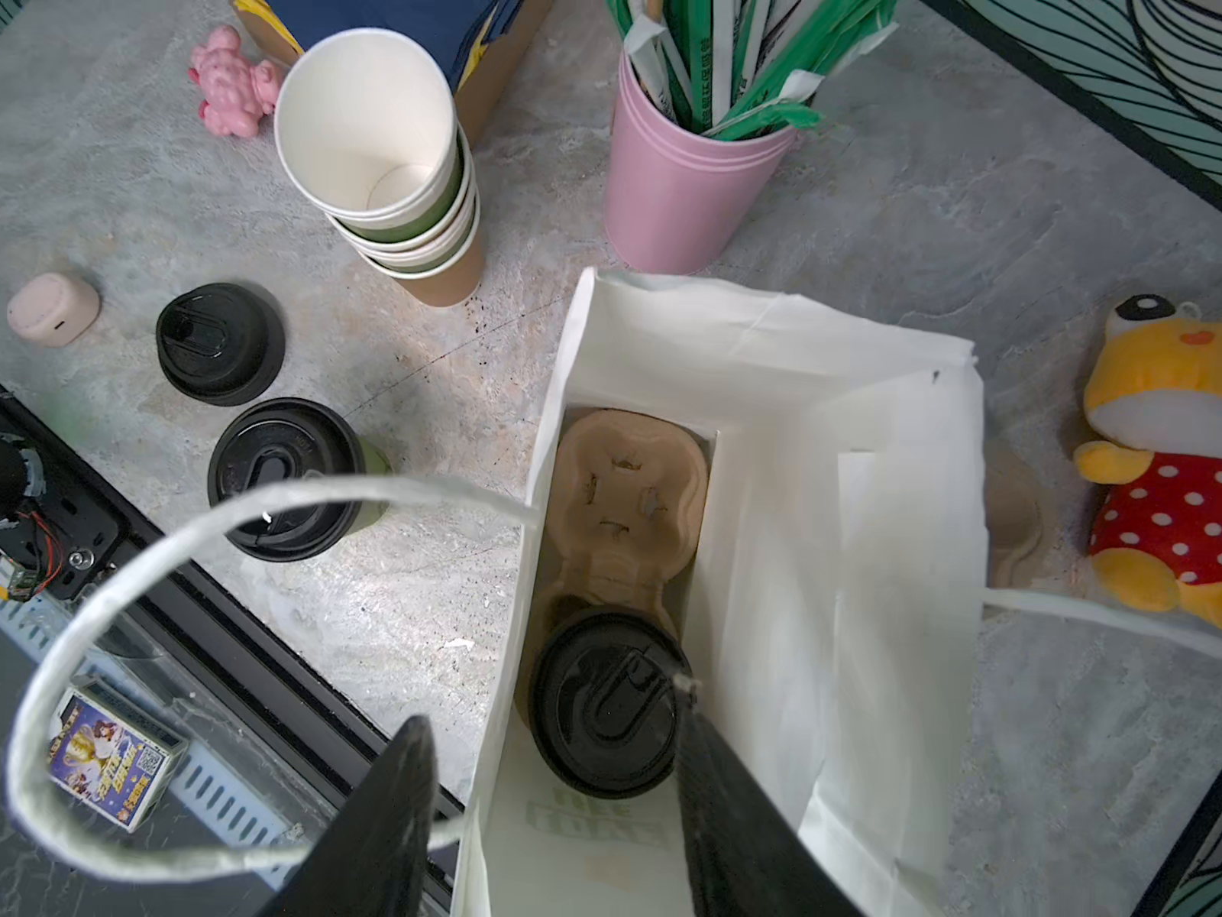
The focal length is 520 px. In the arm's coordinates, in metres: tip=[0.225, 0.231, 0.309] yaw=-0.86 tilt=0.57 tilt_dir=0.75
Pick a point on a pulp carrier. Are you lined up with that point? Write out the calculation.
Pulp carrier: at (633, 484)
Spot straight below the gripper: (556, 572)
Offset right in the picture: about 0.054 m
Offset up in the picture: about 0.057 m
Picture right, in the arm's axes = (cos(yaw), sin(yaw)) = (cos(-0.86), sin(-0.86)) = (0.652, -0.758)
Picture up, in the arm's axes = (-sin(yaw), cos(yaw)) = (0.758, 0.652)
Move = offset right * picture right + offset up * picture up = 0.054 * (0.652, -0.758) + 0.057 * (0.758, 0.652) = (0.078, -0.004) m
Goal = tip + move = (0.225, 0.231) + (0.078, -0.004) = (0.303, 0.227) m
Distance to move = sqrt(0.078^2 + (-0.004)^2) = 0.078 m
Lined up (within 0.02 m)? 0.078 >= 0.02, so no
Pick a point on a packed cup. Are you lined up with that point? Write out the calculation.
Packed cup: at (609, 701)
Spot straight below the gripper: (556, 572)
Offset right in the picture: about 0.026 m
Offset up in the picture: about -0.050 m
Picture right, in the arm's axes = (cos(yaw), sin(yaw)) = (cos(-0.86), sin(-0.86)) = (0.652, -0.758)
Picture up, in the arm's axes = (-sin(yaw), cos(yaw)) = (0.758, 0.652)
Move = offset right * picture right + offset up * picture up = 0.026 * (0.652, -0.758) + (-0.050) * (0.758, 0.652) = (-0.021, -0.052) m
Goal = tip + move = (0.225, 0.231) + (-0.021, -0.052) = (0.204, 0.179) m
Distance to move = sqrt((-0.021)^2 + (-0.052)^2) = 0.056 m
Lined up (within 0.02 m)? 0.056 >= 0.02, so no
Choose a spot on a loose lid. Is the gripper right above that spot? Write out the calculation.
Loose lid: at (218, 342)
Spot straight below the gripper: (556, 572)
Offset right in the picture: about -0.257 m
Offset up in the picture: about 0.158 m
Picture right, in the arm's axes = (cos(yaw), sin(yaw)) = (cos(-0.86), sin(-0.86)) = (0.652, -0.758)
Picture up, in the arm's axes = (-sin(yaw), cos(yaw)) = (0.758, 0.652)
Move = offset right * picture right + offset up * picture up = -0.257 * (0.652, -0.758) + 0.158 * (0.758, 0.652) = (-0.048, 0.298) m
Goal = tip + move = (0.225, 0.231) + (-0.048, 0.298) = (0.177, 0.529) m
Distance to move = sqrt((-0.048)^2 + 0.298^2) = 0.302 m
Lined up (within 0.02 m)? 0.302 >= 0.02, so no
